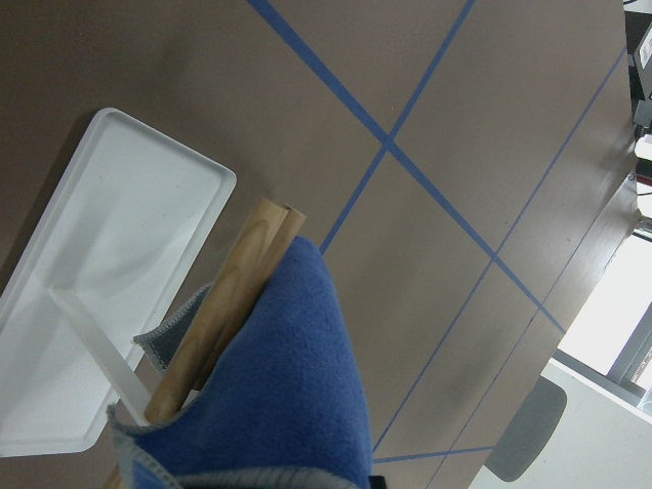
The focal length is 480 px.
### Give the depth of pixel (253, 277) relative to the camera. (Unit: inches) Leave out the unit.
8.8

### Next, the distance between pixel (547, 148) and pixel (253, 277). (Unit: inches) Leave out the unit.
25.6

### How much greater is the camera distance to pixel (623, 44) than to pixel (125, 395)? (Unit: inches) Leave out the unit.
20.5

### Of pixel (138, 451) and pixel (364, 106), which sits deeper in the scene?
pixel (364, 106)

### Out of pixel (379, 163) and pixel (547, 148), which is closer in?
pixel (379, 163)

### Estimate the real-world distance between pixel (125, 395) and pixel (623, 44). (Unit: inches) Leave out the unit.
34.1

